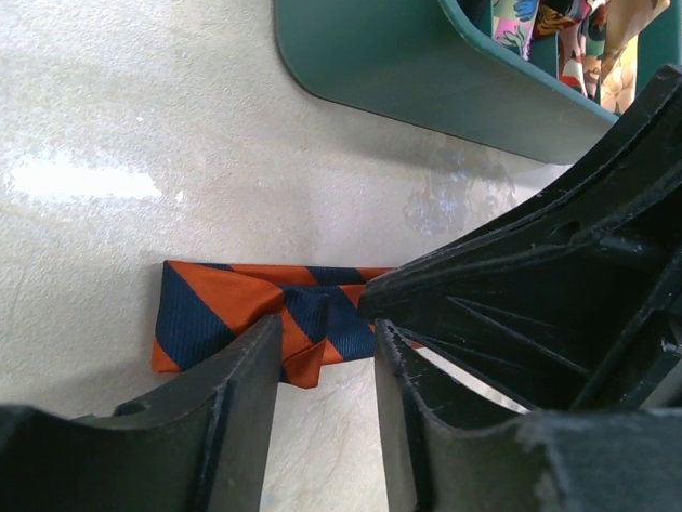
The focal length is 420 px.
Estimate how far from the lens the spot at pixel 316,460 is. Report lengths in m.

It's 0.186 m away.

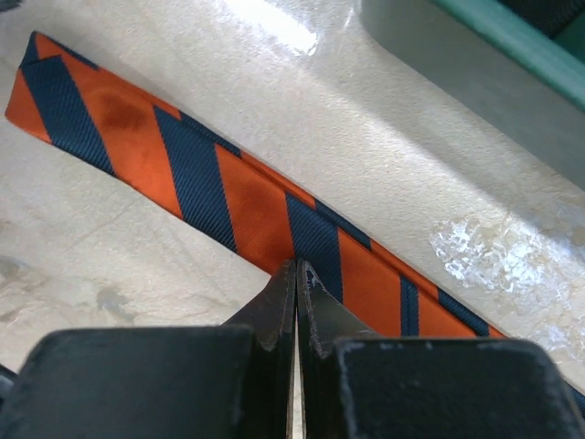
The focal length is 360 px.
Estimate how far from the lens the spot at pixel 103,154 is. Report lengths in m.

It's 0.139 m away.

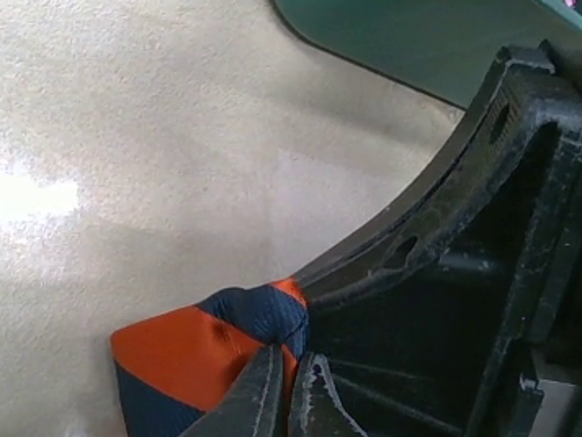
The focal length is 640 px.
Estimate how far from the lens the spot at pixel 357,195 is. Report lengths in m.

It's 0.239 m away.

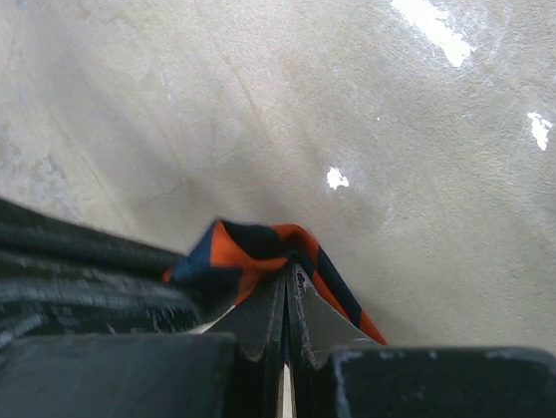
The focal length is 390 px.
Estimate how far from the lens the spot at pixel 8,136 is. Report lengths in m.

It's 0.223 m away.

